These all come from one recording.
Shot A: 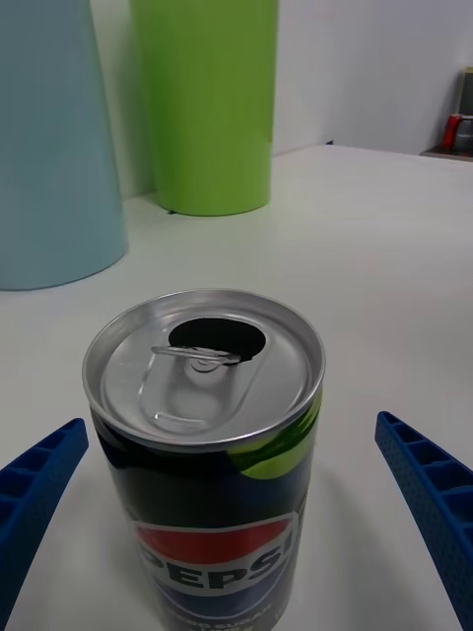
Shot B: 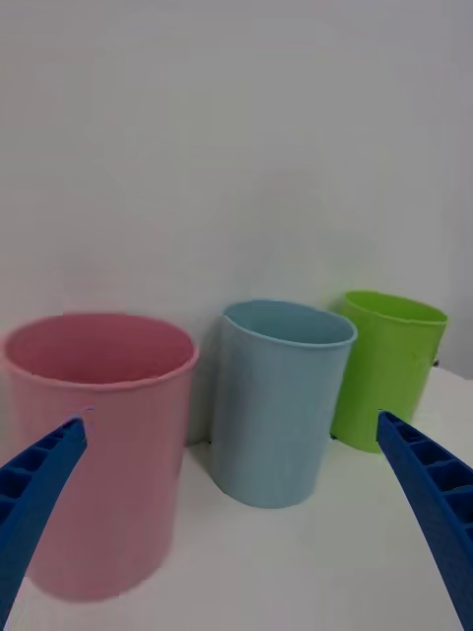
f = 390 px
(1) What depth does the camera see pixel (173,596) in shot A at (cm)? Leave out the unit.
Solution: 10.2
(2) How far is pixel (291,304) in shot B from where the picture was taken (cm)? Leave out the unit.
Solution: 54.3
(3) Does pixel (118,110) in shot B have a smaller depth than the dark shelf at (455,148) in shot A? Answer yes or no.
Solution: yes
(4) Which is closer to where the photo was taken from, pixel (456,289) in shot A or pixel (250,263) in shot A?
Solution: pixel (456,289) in shot A
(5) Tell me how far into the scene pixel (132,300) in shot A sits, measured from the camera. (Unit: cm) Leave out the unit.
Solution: 31.1
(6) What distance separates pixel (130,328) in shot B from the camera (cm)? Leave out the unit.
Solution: 41.7
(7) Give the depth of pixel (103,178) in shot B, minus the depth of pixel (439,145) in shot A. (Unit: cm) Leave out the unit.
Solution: -92.0
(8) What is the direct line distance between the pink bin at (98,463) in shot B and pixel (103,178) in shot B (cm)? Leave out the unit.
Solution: 26.8
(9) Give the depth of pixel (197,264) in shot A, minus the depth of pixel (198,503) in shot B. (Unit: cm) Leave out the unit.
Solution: -10.8
